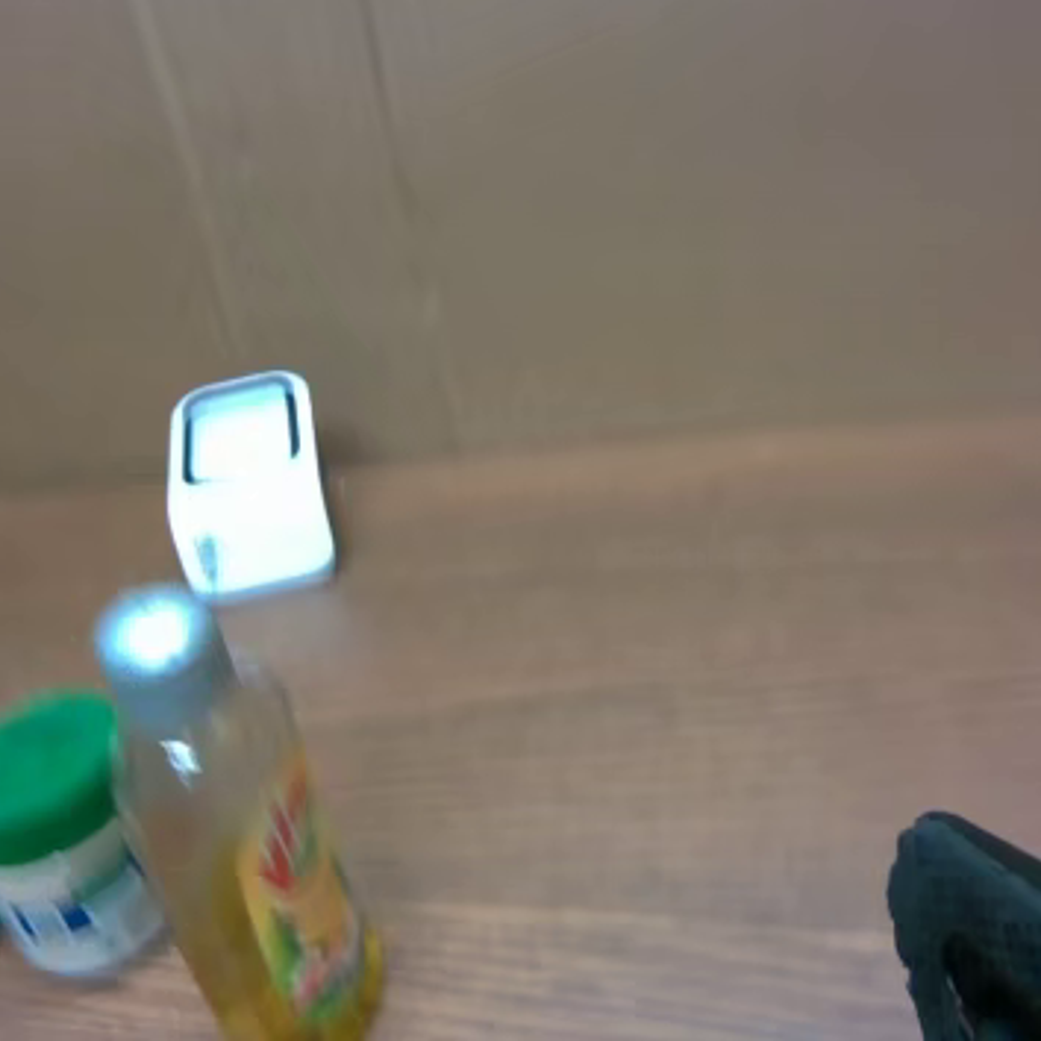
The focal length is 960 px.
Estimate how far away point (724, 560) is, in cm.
49.8
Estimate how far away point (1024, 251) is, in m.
0.533
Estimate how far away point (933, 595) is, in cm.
43.8
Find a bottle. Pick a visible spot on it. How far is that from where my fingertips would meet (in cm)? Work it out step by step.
Where the fingertips would meet: at (436, 857), depth ≈ 9.5 cm
Bottle: at (280, 942), depth ≈ 26.8 cm
Forward = object depth - fingertip depth = 26.8 - 9.5 = 17.3 cm
Right of the fingertips ≈ -4.4 cm
Down from the fingertips ≈ 8.8 cm
Distance = √(forward² + right² + down²) = √(17.3² + (-4.4)² + 8.8²) = 19.9 cm
